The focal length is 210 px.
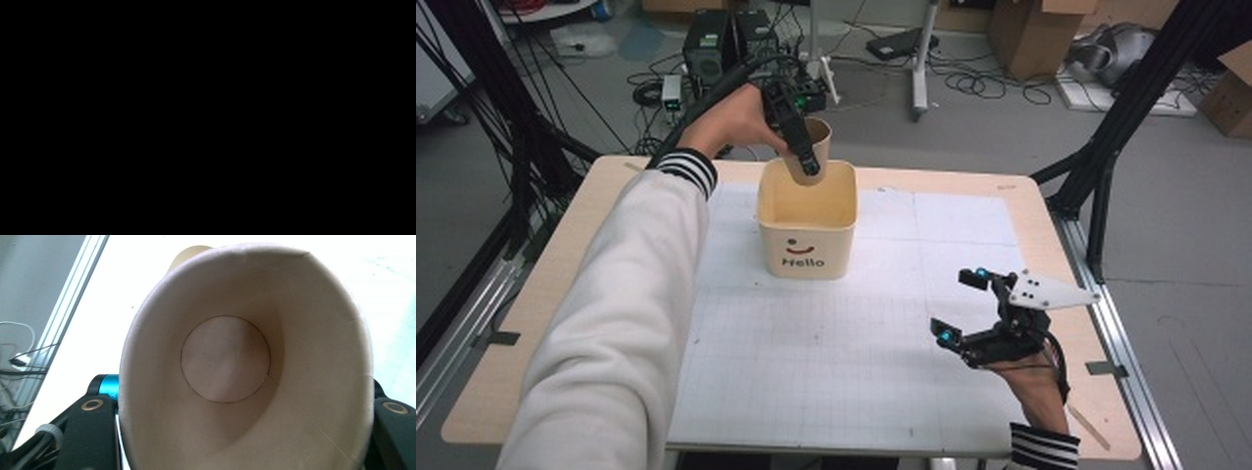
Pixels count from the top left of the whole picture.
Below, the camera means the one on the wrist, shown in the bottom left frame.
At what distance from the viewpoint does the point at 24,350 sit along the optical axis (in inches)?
40.05

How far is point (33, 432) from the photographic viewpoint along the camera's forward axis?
12.99 inches

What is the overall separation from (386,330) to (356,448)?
31.6 centimetres

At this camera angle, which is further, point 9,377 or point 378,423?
point 9,377

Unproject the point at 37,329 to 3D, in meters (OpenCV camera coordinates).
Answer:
(-0.822, -0.112, 1.018)

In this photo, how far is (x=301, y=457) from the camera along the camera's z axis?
3.15 inches

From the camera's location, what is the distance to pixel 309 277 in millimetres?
64

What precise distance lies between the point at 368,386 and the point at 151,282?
1.011 ft

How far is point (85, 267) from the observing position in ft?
3.296

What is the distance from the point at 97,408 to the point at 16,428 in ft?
4.363

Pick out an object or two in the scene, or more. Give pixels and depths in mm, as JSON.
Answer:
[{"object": "cup", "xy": [230, 357], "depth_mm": 128}]

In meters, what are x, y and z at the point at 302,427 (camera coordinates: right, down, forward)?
(0.037, 0.030, 0.084)

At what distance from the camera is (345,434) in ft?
0.217

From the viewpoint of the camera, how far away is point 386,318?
0.295 m

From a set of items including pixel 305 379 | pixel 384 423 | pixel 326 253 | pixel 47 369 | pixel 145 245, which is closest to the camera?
pixel 384 423

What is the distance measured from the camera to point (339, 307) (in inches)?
2.49

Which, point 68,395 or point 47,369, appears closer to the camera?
point 68,395

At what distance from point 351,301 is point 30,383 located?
4.280 ft
